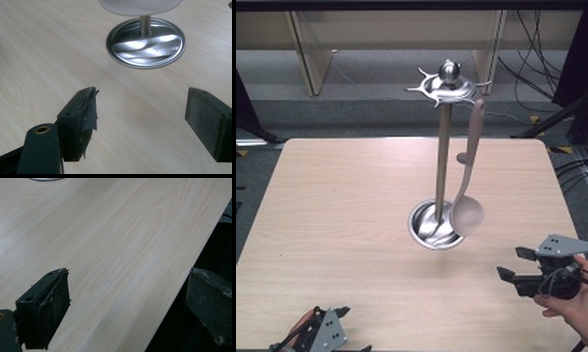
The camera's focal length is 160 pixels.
If I'm looking through this camera, how far away is point column 120, row 151 in metres?
Depth: 0.188 m.
If you measured straight from point column 120, row 7 to point column 120, row 151 with a ruler, what would you get in metres?
It's about 0.183 m.
Point column 122, row 110 or point column 201, row 57: which one is nearer the camera?
Point column 122, row 110 is the nearer one.
How far do you reckon point column 13, row 72 is from point column 120, row 125 in metres?
About 0.216 m apart.
Tell me the distance from the viewpoint to point column 120, row 7. Answer in metres.
0.208 m, roughly.
At what distance from the camera does point column 160, row 85 appear in metres?
0.232 m.
